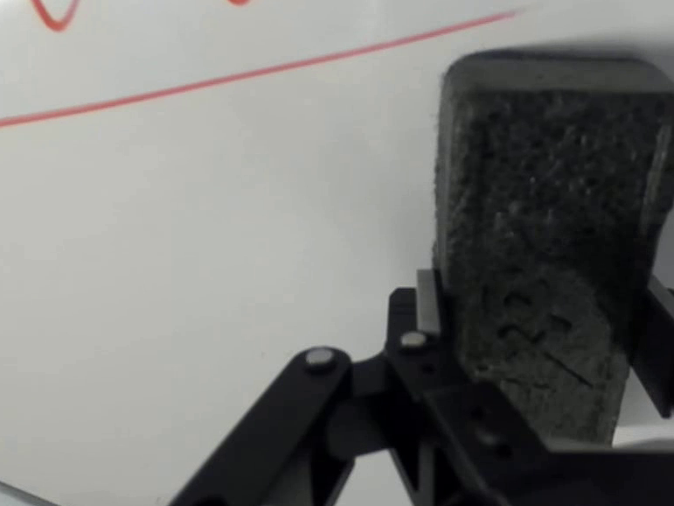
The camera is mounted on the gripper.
Prompt: Need depth of the surface at <536, 341> from the camera. (Unit: centimeters) Roughly is fine. Say it as you would aloud.
Response: Fourteen centimetres

Prompt: How far does the camera sit from the dark eraser seen at <558, 206>? (Unit: centimeters) Roughly is fine. Say it as you would aloud.
Response: Twelve centimetres

Prompt: Which is closer to where the photo was taken from, the surface at <590, 65> or the surface at <177, 196>?
Response: The surface at <590, 65>

Prompt: How far is the dark eraser seen at <558, 206> away from the surface at <536, 341>? (Unit: centimeters) Roughly is fine. Say it as you would aloud.
Response: Four centimetres

Prompt: Measure the straight-line distance from the surface at <364, 8> to the surface at <177, 196>. (Unit: centimeters) Roughly is fine. Say it as you would aloud.
Response: Eight centimetres

Prompt: Can you estimate how far the surface at <198, 270> is from the surface at <590, 65>? (Unit: centimeters) Roughly is fine. Say it as you would aloud.
Response: Thirteen centimetres

Prompt: How far from the camera would you say the surface at <364, 8> is? (Unit: centimeters) Roughly is fine. Say it as you would aloud.
Response: Fourteen centimetres

Prompt: Give me the depth of the surface at <198, 270>. (Unit: centimeters) Roughly is fine. Say it as you would aloud.
Response: Nineteen centimetres

